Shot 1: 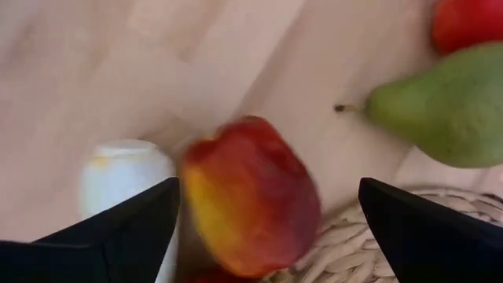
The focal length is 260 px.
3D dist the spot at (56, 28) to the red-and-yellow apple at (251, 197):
154 mm
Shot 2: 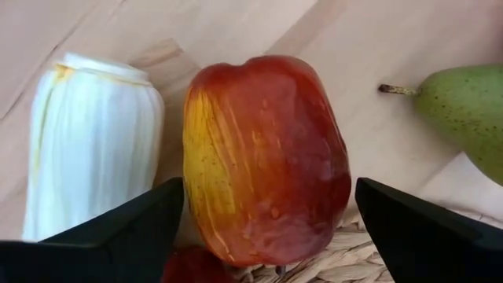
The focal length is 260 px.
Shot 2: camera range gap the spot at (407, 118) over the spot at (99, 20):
32 mm
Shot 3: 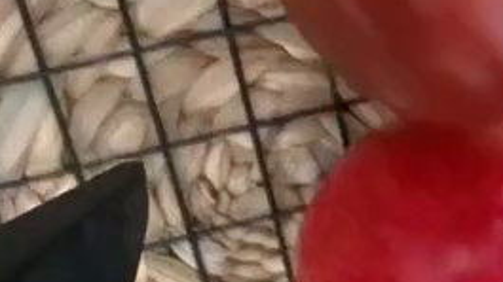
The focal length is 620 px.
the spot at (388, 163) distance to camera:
138 mm
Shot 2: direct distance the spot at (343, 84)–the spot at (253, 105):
86 mm
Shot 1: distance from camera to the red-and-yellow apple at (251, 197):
117 mm
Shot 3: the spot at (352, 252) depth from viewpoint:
134 mm
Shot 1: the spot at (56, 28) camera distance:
153 mm
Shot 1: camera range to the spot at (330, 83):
186 mm
